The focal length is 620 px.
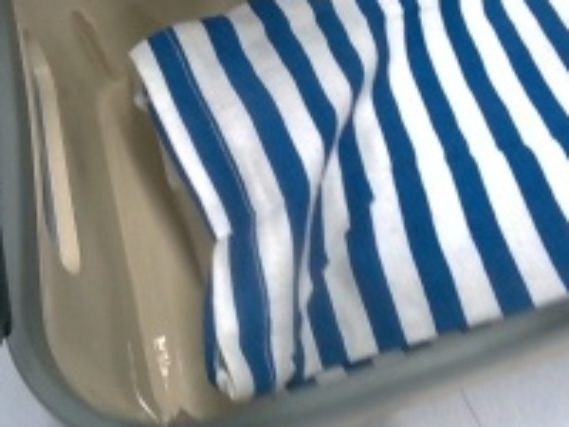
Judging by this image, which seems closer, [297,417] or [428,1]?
[297,417]

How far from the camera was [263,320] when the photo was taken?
0.160 m

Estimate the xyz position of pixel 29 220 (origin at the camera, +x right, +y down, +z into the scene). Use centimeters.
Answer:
(-5.7, 0.2, 13.7)

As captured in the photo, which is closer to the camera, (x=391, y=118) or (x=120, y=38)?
(x=391, y=118)

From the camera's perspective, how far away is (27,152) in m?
0.146

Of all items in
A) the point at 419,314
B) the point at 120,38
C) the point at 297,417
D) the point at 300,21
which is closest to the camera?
the point at 297,417

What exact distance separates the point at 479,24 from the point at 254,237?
129mm

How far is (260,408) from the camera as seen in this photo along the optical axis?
0.108m

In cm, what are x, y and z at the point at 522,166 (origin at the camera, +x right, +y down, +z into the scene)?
(7.5, -1.5, 19.9)

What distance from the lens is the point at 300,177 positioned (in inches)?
6.87

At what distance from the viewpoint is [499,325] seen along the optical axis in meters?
0.112

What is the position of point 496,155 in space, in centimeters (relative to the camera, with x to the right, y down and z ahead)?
(6.8, -1.9, 20.2)

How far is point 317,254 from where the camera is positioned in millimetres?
184

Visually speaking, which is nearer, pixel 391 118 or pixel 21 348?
pixel 21 348

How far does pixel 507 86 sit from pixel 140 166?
0.452ft

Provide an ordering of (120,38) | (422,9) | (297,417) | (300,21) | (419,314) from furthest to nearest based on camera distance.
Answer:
(120,38) > (422,9) > (300,21) > (419,314) > (297,417)

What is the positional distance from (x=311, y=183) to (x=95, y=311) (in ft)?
0.226

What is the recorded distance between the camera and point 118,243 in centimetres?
21.3

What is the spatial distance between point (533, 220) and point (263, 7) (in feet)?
0.361

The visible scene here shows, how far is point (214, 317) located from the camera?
0.520 ft

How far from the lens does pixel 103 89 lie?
0.255 metres

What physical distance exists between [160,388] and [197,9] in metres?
0.155

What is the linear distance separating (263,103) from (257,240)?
0.043 metres
